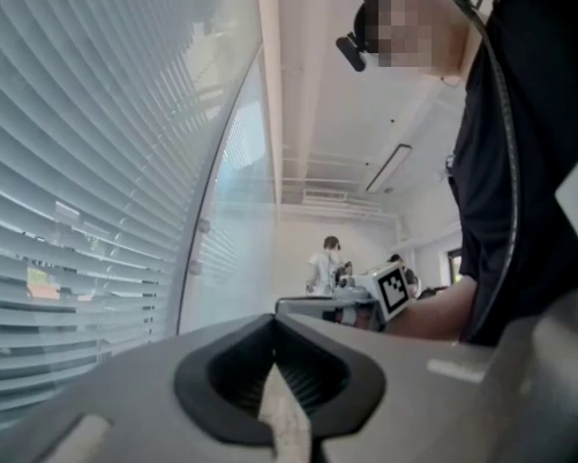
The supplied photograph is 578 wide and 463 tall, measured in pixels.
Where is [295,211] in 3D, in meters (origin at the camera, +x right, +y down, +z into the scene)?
(0.146, -0.401, 3.555)

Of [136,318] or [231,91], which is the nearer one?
[136,318]

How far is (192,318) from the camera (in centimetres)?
35.4

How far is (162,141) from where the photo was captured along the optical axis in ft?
0.82

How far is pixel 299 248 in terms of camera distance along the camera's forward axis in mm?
3418

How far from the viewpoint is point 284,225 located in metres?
3.54

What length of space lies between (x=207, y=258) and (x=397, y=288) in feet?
1.45

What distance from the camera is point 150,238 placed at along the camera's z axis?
0.825ft

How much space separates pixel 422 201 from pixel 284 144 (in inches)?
116.54

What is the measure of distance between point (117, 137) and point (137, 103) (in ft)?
0.24

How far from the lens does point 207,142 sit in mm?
412

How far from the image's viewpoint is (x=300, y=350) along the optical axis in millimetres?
79

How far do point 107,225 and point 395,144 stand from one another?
130.87 inches

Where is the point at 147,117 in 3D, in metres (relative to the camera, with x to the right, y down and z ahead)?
(-0.230, -0.195, 0.200)

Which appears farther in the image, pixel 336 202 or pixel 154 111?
pixel 336 202

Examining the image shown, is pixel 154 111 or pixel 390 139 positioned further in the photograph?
pixel 390 139

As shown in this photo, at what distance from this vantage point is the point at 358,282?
0.888ft

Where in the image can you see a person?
(329, 263)
